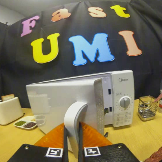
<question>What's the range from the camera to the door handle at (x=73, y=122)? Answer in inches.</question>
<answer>Roughly 4.2 inches</answer>
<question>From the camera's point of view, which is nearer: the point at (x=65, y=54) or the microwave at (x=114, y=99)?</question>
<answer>The microwave at (x=114, y=99)</answer>
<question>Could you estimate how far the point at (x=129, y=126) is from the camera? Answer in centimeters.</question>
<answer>Roughly 29.4 centimeters</answer>
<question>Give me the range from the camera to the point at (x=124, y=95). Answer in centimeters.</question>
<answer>Roughly 27.8 centimeters</answer>
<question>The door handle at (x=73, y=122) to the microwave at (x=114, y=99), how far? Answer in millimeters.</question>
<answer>Roughly 213 millimeters</answer>
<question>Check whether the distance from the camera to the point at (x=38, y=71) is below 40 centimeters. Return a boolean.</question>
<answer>False</answer>
